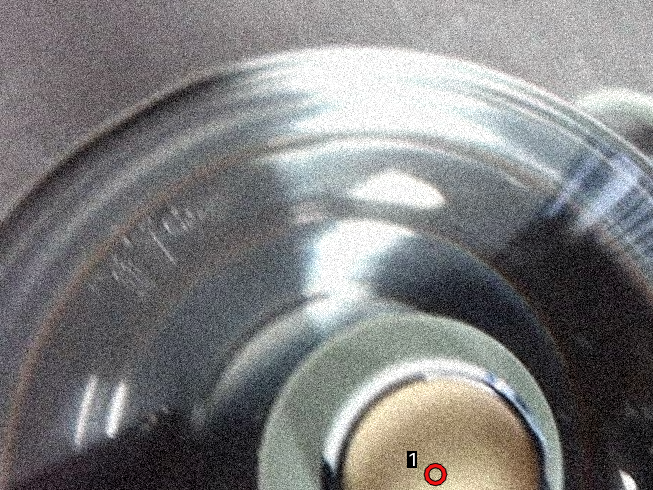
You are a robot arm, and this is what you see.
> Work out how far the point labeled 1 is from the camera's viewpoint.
~103 mm.
